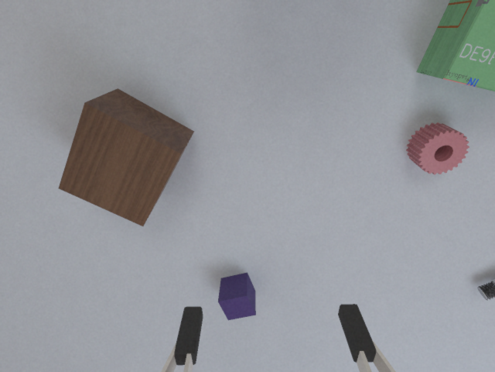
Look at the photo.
Sideways, where's the block at pixel <237, 296> compared to the fingertips in centimeters? A rough figure will do.
left: 2 cm
How far ahead of the fingertips is the block at pixel <237, 296>, measured along the gripper's pointing direction in centimeters? A rough figure will do.
9 cm
Euclidean distance, fingertips → the gear at pixel <431, 142> in centimeters? A rough figure will do.
16 cm
Required end-effector translation to the block at pixel <123, 155> in centimeters? A rough figure will do.
left: 9 cm / up: 6 cm / forward: 7 cm
What's the approach-axis offset to the point at <188, 125> from the fingertips in centimeters? A rough figure will do.
11 cm
Would a 15 cm advance of the TCP along its approach vector fall short of the point at <29, 194>?
no
Along the gripper's forward direction, how far do the fingertips have left to the point at <339, 27> in centimeters? A rough figure will do.
11 cm
